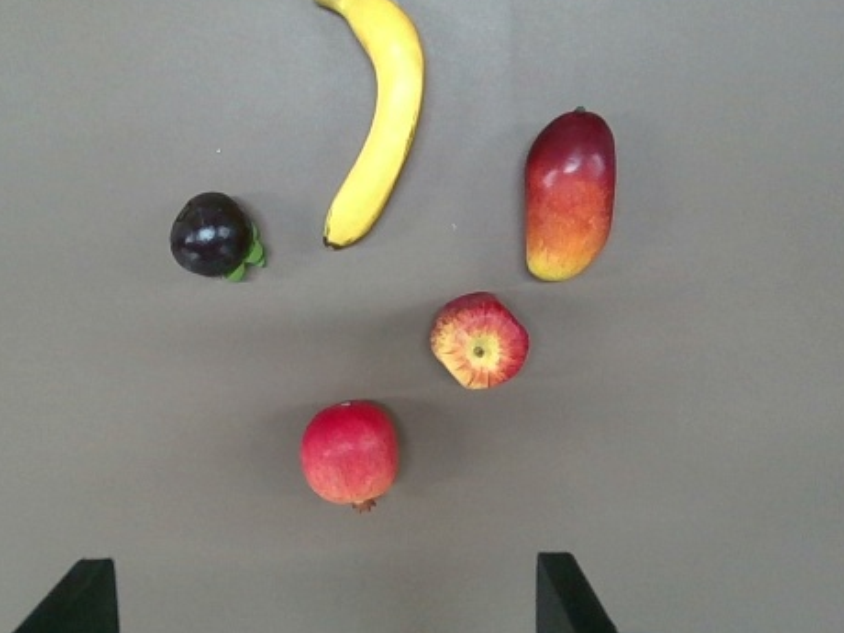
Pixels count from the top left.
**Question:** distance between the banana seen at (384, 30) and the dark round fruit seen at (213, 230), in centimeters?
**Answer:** 18.4 cm

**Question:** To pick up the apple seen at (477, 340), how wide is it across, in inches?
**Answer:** About 2.8 in.

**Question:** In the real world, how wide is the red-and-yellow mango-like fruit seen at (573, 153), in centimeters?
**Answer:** About 6.0 cm across.

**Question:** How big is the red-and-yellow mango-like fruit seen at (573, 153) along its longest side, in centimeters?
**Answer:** Around 11.5 cm long.

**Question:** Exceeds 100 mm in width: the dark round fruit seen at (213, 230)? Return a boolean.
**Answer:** False

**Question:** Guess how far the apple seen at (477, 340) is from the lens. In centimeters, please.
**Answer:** Somewhere near 50.7 cm.

